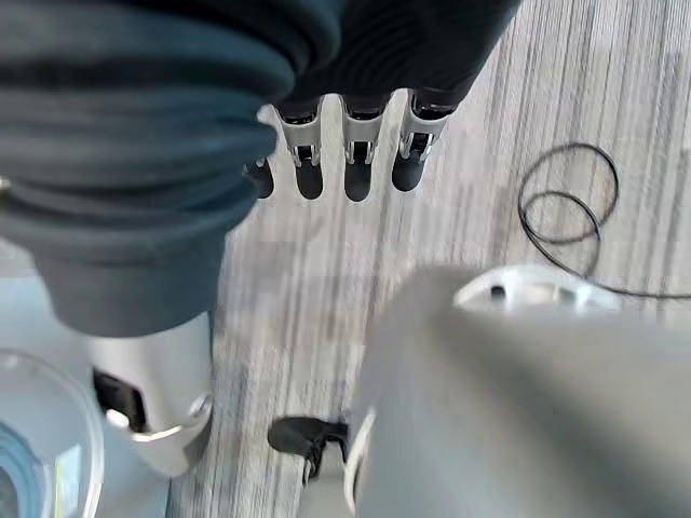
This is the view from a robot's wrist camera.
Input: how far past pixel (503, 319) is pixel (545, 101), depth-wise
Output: Pixel (545, 101) is 18.7 inches farther back.
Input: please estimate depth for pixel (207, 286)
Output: 2.9 inches, roughly.
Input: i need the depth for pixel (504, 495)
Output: Estimated at 2.7 inches.
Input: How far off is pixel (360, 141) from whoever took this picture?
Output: 5.7 inches or so.
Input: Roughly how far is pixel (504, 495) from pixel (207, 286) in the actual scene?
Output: Around 2.9 inches.
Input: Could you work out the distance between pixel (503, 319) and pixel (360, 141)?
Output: They're about 3.9 inches apart.
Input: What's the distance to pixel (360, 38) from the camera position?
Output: Close to 2.6 inches.
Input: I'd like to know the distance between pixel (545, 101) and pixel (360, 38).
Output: I'd say 25.2 inches.
